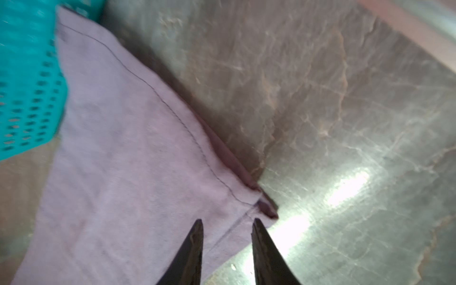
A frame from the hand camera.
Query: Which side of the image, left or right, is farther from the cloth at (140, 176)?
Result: right
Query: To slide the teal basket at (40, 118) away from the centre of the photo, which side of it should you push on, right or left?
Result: right
